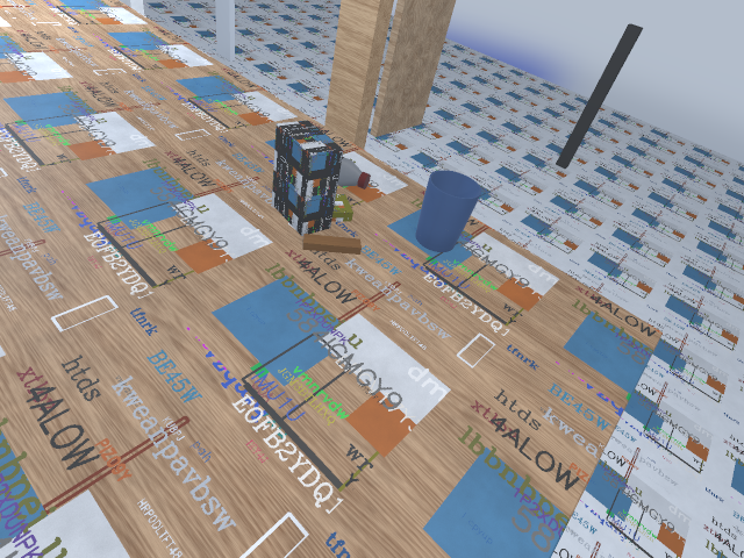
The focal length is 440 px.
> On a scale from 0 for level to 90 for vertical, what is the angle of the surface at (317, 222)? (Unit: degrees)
About 90 degrees
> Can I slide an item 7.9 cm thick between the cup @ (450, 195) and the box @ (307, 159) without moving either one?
Yes
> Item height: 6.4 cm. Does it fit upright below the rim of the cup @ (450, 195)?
Yes
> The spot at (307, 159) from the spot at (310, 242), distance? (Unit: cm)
About 12.6 cm
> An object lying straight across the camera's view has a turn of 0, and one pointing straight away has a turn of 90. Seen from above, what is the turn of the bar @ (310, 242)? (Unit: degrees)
About 6 degrees
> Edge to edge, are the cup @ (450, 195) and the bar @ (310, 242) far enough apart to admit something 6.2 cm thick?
Yes
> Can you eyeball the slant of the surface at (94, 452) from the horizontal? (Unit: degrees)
About 0 degrees
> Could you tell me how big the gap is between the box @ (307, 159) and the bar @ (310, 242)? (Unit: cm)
About 1.0 cm
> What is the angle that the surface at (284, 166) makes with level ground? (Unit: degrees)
About 90 degrees
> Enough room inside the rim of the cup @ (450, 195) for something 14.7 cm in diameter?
No
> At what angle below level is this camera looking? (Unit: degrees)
About 41 degrees
